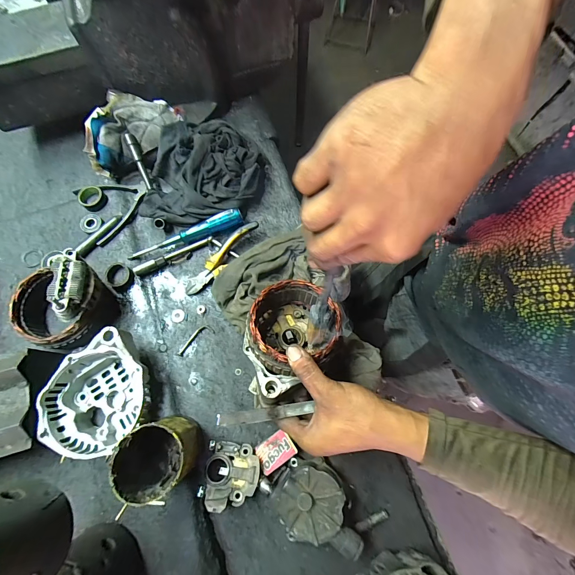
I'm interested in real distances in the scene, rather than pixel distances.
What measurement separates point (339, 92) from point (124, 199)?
5.713 ft

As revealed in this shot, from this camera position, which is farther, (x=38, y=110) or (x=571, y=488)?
(x=38, y=110)

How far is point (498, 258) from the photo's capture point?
0.27 m

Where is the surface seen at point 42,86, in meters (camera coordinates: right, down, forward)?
(-0.385, -0.316, 0.466)

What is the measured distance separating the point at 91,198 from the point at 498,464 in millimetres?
680

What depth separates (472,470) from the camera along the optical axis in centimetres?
26.8

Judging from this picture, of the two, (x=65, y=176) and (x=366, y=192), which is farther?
(x=65, y=176)

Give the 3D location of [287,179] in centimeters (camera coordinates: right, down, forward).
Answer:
(0.0, -19.7, 54.2)

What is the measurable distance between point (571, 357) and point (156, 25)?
609 mm

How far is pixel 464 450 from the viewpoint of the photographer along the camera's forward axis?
0.27 metres

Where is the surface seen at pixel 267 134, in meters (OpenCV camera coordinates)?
(-0.039, -0.297, 0.575)

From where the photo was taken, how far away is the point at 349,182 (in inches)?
6.45

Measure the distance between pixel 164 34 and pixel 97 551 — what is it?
2.204 ft

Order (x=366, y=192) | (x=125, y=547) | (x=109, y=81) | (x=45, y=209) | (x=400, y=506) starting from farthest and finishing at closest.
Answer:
(x=45, y=209)
(x=109, y=81)
(x=400, y=506)
(x=125, y=547)
(x=366, y=192)

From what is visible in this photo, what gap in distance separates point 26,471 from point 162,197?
0.44 m

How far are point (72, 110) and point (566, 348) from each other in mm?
736

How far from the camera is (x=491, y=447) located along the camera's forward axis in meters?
0.28

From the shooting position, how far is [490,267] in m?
0.28

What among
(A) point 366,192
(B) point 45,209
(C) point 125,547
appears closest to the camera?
(A) point 366,192

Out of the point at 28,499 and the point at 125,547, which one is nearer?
the point at 28,499

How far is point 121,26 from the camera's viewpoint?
410 millimetres

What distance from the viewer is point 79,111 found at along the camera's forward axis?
20.48 inches

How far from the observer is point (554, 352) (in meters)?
0.22
